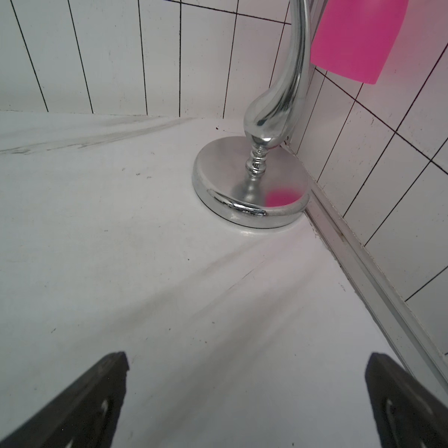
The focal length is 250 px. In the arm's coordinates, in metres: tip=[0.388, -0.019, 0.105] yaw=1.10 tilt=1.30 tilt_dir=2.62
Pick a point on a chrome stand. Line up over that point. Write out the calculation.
Chrome stand: at (248, 194)
Spot straight below the gripper: (223, 425)
Offset right in the image ≈ 0.007 m
Offset up in the image ≈ 0.191 m
Image right, in the arm's axes = (cos(yaw), sin(yaw)) = (cos(1.10), sin(1.10)) = (0.454, 0.891)
Image up, in the arm's axes = (-sin(yaw), cos(yaw)) = (-0.891, 0.454)
Move = offset right × image right + offset up × image up = 0.007 × (0.454, 0.891) + 0.191 × (-0.891, 0.454) = (-0.167, 0.093) m
Goal = tip + move = (0.388, -0.019) + (-0.167, 0.093) = (0.221, 0.074) m
Distance to move = √((-0.167)² + 0.093²) = 0.191 m
Lined up before the move (within 0.02 m)? 0.191 ≥ 0.02, so no
